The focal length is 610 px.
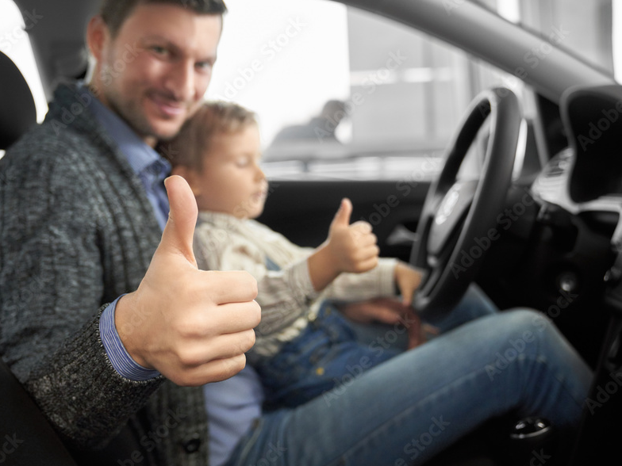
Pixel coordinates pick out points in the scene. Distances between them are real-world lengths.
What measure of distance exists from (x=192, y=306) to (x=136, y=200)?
367 millimetres

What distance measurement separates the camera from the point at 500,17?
3.85 ft

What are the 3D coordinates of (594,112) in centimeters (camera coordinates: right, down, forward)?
(51, -22, 110)

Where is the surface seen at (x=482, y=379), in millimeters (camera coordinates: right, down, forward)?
(240, 205, 863)

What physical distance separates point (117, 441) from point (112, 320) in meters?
0.26

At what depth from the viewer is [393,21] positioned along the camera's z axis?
121 cm

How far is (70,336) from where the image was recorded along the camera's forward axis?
23.5 inches

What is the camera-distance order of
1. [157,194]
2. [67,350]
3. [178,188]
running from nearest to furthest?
[178,188], [67,350], [157,194]

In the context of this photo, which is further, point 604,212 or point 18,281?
point 604,212

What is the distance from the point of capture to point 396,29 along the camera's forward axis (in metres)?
1.36

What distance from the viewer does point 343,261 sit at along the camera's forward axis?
2.56 ft

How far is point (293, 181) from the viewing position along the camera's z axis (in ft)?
5.34

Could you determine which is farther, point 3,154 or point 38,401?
point 3,154

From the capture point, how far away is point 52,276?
659 mm

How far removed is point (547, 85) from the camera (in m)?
1.20

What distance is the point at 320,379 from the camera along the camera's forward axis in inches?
38.5

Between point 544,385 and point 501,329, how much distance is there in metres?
0.10

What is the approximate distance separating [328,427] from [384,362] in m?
0.20

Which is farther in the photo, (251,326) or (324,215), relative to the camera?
(324,215)

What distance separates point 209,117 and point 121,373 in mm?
465

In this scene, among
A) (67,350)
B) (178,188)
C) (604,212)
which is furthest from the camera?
(604,212)

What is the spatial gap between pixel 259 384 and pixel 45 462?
404mm

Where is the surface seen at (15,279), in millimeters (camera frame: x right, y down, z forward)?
(-323, 51, 666)
